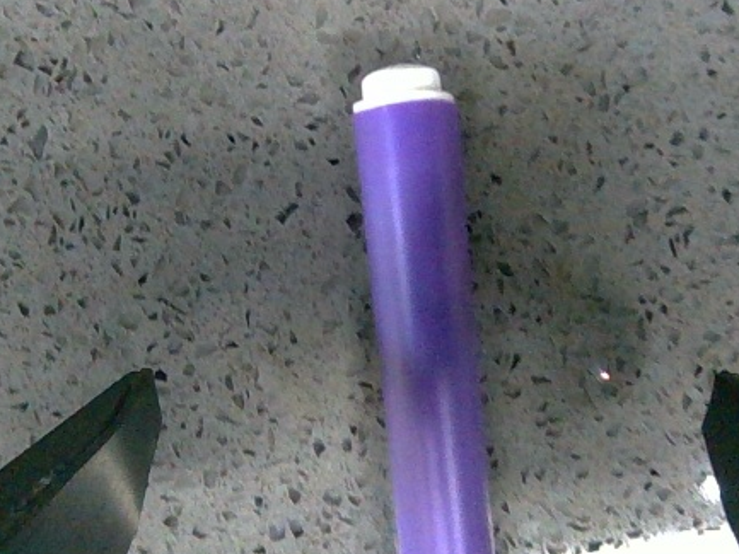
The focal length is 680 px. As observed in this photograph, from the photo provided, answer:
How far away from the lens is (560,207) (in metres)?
0.111

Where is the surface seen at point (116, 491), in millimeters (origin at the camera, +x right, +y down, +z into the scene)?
(-33, 28, 89)

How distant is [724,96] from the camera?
0.110 meters

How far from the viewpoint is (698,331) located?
0.370 feet

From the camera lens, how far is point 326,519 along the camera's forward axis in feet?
0.375

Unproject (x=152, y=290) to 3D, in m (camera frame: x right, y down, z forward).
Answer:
(-0.035, 0.002, 0.111)

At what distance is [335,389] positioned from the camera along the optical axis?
11.3cm

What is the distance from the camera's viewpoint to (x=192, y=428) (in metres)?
0.113

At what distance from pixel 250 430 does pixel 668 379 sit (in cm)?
7.0

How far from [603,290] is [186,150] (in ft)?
0.235

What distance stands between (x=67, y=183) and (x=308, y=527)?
0.227ft

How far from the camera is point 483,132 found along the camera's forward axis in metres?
0.109

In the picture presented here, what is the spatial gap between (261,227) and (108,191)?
26 millimetres

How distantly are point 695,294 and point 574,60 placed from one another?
0.043m

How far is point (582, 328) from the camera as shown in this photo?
4.44 inches

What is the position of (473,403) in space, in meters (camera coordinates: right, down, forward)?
(0.016, 0.020, 0.106)

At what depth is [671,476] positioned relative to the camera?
115mm
